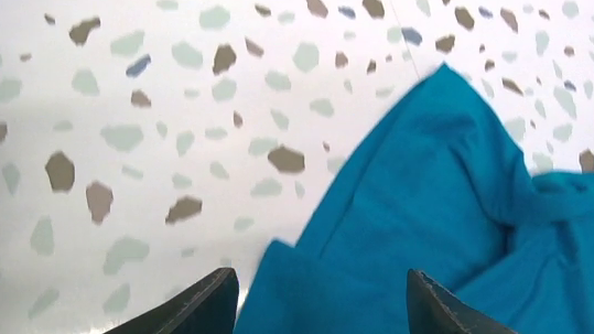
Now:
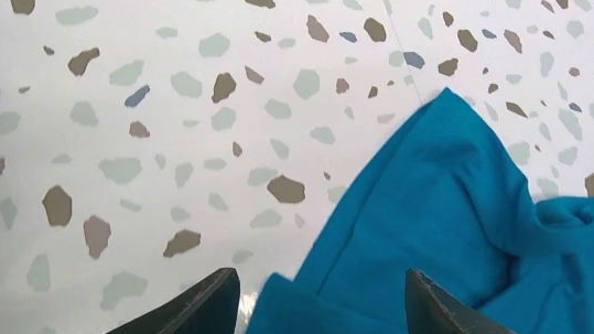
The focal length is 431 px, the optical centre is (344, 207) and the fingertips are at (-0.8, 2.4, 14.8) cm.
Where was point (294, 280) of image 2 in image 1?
[295, 246]
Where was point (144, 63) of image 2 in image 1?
[145, 33]
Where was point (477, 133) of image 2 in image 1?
[474, 108]
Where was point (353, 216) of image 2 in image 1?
[352, 186]
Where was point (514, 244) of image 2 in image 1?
[509, 215]
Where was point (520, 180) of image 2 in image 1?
[516, 154]
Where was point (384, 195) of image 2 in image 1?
[382, 166]
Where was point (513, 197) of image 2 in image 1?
[508, 171]
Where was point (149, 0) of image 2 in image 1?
out of view
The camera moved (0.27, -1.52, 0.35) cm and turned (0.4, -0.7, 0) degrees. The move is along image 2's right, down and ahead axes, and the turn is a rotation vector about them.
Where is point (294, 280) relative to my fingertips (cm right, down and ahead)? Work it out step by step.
In image 1: (295, 246)
Lens distortion: small
With the camera's turn undone = (295, 246) rotated by (-0.4, 0.7, 0) degrees = (300, 249)
Disparity in y = 249 - 280 = -31 px
Pixels from centre = 249 - 207 = 42 px
Depth = (focal length · move down - pixels from centre · move ahead) / disparity = (431 · (-1.52) - 42 · 0.35) / (-31) = (-655.12 - 14.7) / (-31) = -669.82 / (-31) = 21.6 cm
Right of the camera = (x - centre x) · depth / focal length = (294 - 344) · 21.6 / 431 = -2.5 cm
Down from the camera = (y - centre y) · depth / focal length = (280 - 207) · 21.6 / 431 = 3.7 cm
Offset = (right, down, depth) - fingertips = (-2.5, 3.7, 21.6) - (-0.8, 2.4, 14.8) = (-1.7, 1.3, 6.8) cm
Between the fingers? no
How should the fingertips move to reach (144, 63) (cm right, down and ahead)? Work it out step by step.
In image 1: (145, 33)
Lens distortion: small
With the camera's turn undone = (145, 33) rotated by (-0.4, 0.7, 0) degrees = (152, 37)
Disparity in y = 37 - 63 = -26 px
Pixels from centre = 37 - 207 = -170 px
Depth = (focal length · move down - pixels from centre · move ahead) / disparity = (431 · (-1.52) - (-170) · 0.35) / (-26) = (-655.12 - (-59.5)) / (-26) = -595.62 / (-26) = 22.9 cm
Right of the camera = (x - centre x) · depth / focal length = (144 - 344) · 22.9 / 431 = -10.6 cm
Down from the camera = (y - centre y) · depth / focal length = (63 - 207) · 22.9 / 431 = -7.7 cm
Offset = (right, down, depth) - fingertips = (-10.6, -7.7, 22.9) - (-0.8, 2.4, 14.8) = (-9.8, -10.1, 8.1) cm
Between the fingers? no
